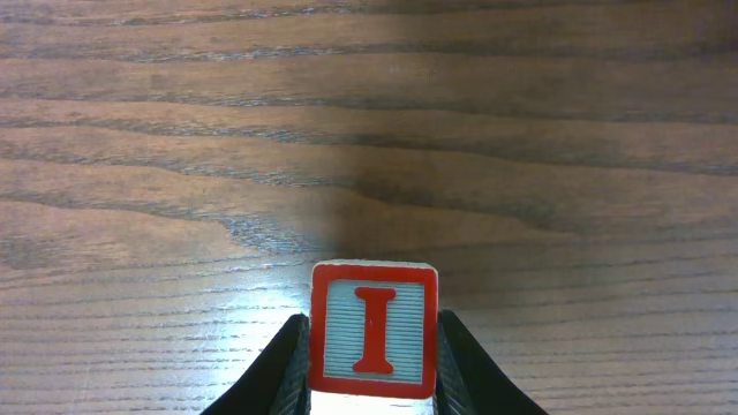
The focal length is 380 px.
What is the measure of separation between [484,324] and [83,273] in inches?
5.26

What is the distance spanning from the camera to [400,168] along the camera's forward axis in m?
0.117

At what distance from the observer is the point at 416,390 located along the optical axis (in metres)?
0.081

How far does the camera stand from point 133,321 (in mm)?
125

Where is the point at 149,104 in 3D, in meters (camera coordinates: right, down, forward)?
(-0.070, -0.033, 0.120)

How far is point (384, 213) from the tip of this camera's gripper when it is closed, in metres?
0.040

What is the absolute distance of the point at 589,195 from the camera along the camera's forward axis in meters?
0.114

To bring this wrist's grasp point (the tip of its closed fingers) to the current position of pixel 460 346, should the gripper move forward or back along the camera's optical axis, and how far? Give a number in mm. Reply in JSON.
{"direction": "back", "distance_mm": 22}

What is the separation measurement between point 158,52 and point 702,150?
0.560ft

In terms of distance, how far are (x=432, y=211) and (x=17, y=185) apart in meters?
0.138

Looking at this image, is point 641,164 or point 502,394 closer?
point 502,394

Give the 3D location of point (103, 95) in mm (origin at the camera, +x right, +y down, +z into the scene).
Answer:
(-86, -36, 121)

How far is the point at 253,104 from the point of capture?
11.8cm

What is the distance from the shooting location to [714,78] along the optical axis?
110 mm

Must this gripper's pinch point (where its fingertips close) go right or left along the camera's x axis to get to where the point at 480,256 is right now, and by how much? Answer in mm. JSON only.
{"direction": "right", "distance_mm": 36}

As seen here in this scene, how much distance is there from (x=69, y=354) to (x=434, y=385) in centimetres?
13.1

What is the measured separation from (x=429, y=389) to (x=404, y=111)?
78mm

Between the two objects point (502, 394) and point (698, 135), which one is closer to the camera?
point (502, 394)

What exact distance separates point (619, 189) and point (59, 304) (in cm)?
18.6

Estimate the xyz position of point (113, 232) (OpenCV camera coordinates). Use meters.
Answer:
(-0.084, 0.009, 0.123)

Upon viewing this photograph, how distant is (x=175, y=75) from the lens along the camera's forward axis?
11.9 cm

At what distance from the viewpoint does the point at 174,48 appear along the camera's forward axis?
0.390 feet

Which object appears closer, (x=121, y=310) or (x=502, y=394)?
(x=502, y=394)

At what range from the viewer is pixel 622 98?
0.366ft

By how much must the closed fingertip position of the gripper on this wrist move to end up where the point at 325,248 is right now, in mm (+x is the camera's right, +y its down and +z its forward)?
(-12, -21, 24)
